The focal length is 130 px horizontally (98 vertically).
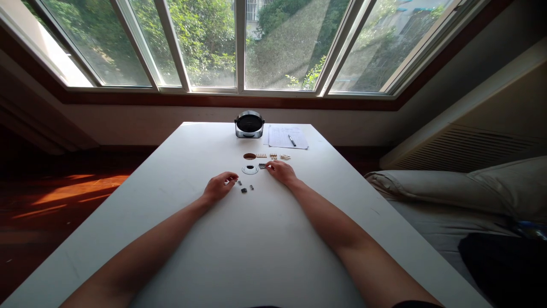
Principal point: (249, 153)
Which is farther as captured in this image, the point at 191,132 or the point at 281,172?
the point at 191,132

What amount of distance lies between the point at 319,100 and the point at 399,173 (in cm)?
110.5

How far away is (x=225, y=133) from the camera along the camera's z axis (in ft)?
2.74

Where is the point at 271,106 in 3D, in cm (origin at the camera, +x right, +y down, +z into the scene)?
(25.8, -74.2, 159.5)

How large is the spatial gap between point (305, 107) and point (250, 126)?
1.26 m

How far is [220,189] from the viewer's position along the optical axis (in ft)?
1.32

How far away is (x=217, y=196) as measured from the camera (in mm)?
396

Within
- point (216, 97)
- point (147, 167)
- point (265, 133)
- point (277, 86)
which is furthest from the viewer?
point (216, 97)

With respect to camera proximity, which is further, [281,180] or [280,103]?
[280,103]

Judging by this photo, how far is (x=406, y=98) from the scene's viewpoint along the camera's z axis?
1.32 meters

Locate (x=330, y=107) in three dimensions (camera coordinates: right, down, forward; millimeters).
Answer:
(954, -719, 1581)

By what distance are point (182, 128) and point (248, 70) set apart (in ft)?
2.65

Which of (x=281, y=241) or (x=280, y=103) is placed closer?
(x=281, y=241)

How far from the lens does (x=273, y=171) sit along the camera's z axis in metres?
0.52

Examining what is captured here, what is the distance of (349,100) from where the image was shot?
4.509 ft

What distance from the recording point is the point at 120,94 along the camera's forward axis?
1.24 m

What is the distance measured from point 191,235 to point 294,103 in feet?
5.59

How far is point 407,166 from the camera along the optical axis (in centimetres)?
148.0

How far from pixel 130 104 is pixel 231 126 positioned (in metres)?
1.22

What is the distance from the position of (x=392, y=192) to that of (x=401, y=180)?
12.2cm

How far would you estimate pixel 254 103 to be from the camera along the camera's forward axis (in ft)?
4.83

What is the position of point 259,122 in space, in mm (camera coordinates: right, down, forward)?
(49, -212, 694)

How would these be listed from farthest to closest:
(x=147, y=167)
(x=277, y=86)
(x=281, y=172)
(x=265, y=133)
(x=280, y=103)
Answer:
1. (x=280, y=103)
2. (x=277, y=86)
3. (x=265, y=133)
4. (x=147, y=167)
5. (x=281, y=172)
